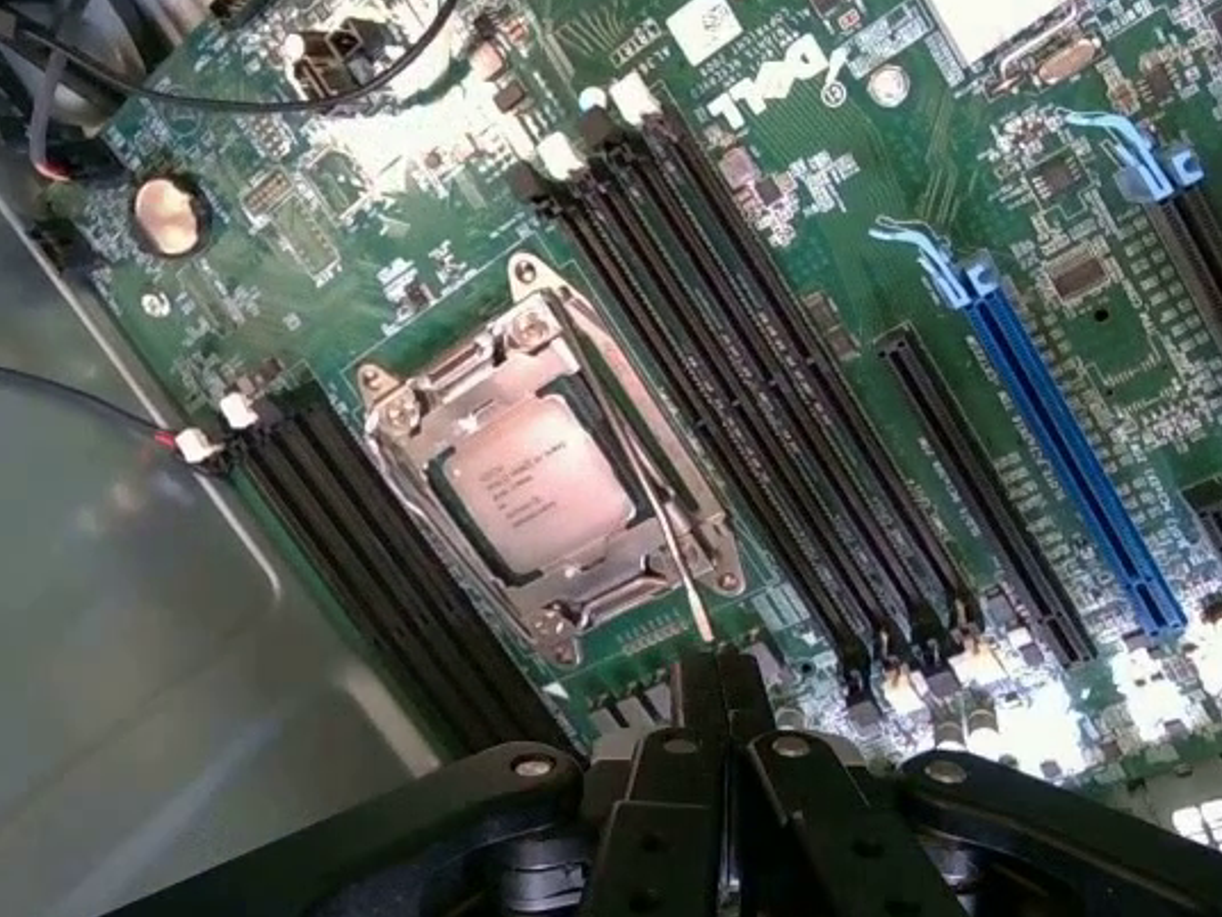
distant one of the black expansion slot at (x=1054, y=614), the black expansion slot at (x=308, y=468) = black expansion slot at (x=308, y=468)
